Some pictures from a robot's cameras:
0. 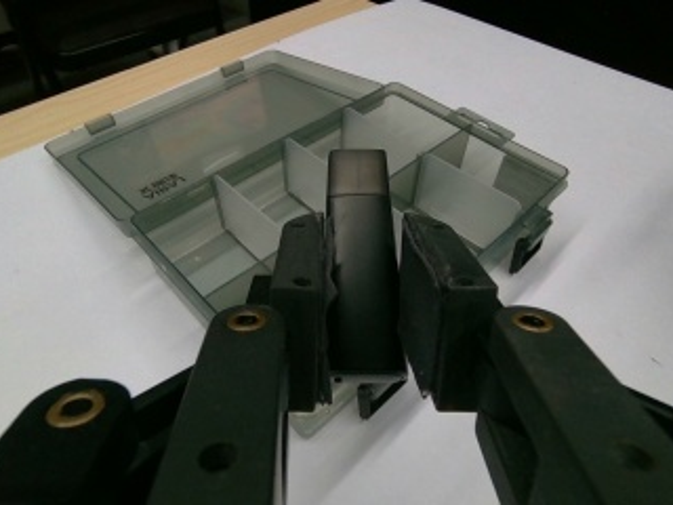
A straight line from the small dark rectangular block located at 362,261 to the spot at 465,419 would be 5.4 inches long.
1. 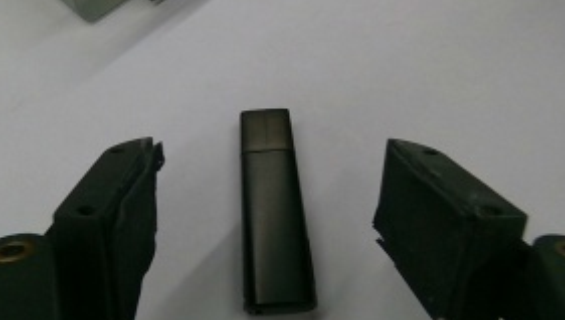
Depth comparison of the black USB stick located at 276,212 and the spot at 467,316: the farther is the black USB stick located at 276,212.
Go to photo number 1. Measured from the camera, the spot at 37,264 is 2.4 inches away.
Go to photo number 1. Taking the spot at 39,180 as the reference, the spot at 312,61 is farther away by 1.0 inches.
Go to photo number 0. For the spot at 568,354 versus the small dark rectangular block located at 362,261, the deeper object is the small dark rectangular block located at 362,261.
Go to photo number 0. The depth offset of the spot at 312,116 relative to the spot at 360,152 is 8.9 inches.
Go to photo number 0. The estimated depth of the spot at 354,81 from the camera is 13.2 inches.
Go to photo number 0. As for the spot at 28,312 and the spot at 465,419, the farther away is the spot at 28,312.
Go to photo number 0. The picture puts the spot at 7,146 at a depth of 13.8 inches.
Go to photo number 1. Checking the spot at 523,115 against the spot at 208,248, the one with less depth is the spot at 208,248.
